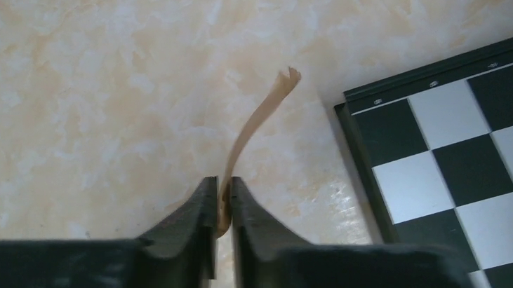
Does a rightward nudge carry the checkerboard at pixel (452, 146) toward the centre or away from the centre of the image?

away from the centre

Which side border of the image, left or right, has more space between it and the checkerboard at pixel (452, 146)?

left

